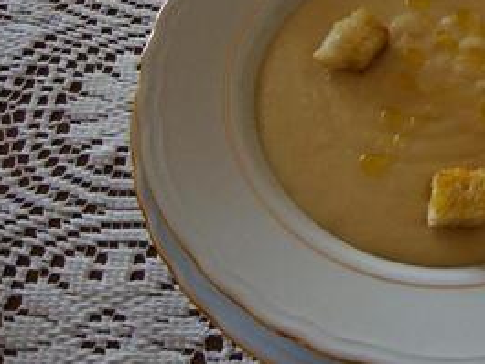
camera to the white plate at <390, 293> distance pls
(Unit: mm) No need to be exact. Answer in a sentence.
Relative to the camera, the white plate at <390, 293> sits at a depth of 444 millimeters.

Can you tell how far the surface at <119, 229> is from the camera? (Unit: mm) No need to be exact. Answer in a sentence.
From the viewpoint of this photo, the surface at <119, 229> is 487 millimeters away.

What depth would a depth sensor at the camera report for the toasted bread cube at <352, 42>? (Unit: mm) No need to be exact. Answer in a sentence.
The estimated depth of the toasted bread cube at <352, 42> from the camera is 494 millimeters.

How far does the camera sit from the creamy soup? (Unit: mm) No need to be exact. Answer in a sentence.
The creamy soup has a depth from the camera of 493 millimeters.

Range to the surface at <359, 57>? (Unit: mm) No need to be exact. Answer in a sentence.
Looking through the camera, the surface at <359, 57> is about 492 millimeters away.

